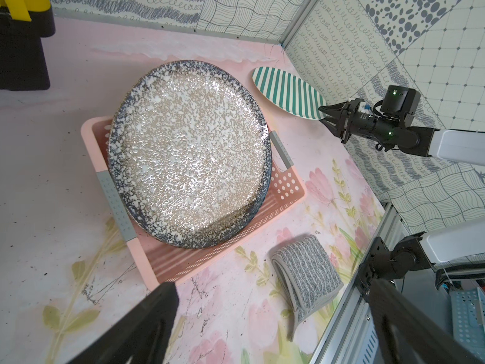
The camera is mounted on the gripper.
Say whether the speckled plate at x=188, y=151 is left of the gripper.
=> yes
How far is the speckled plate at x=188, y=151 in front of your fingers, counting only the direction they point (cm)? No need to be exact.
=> 24 centimeters
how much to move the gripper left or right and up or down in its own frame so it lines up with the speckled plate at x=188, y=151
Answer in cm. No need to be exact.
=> left 13 centimeters / down 2 centimeters
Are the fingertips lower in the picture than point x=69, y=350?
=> no
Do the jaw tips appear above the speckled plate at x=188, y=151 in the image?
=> no
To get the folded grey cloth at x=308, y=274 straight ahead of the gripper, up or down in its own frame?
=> down
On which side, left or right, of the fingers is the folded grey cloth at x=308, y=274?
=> right
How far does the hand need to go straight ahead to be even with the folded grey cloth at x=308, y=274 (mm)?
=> 205 millimeters
